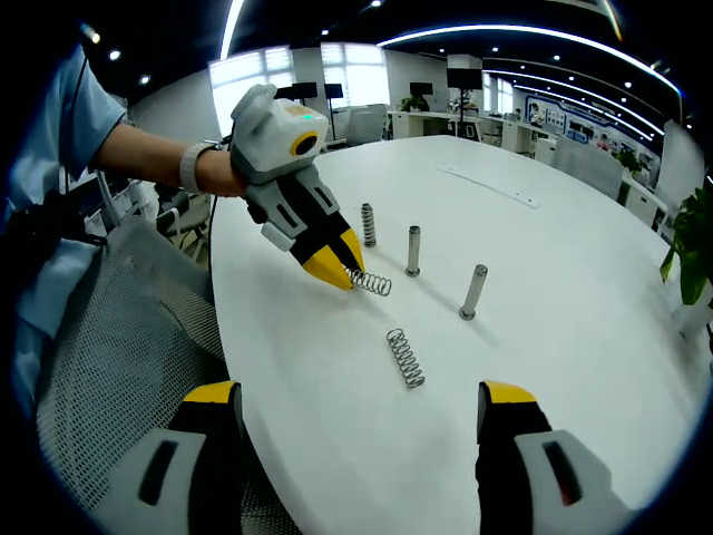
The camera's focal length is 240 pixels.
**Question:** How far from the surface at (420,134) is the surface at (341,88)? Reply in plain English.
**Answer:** It's about 196.4 cm.

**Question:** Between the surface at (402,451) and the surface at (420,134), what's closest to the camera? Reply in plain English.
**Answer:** Should be the surface at (402,451).

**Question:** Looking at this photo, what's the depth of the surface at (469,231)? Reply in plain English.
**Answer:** 33.3 cm or so.

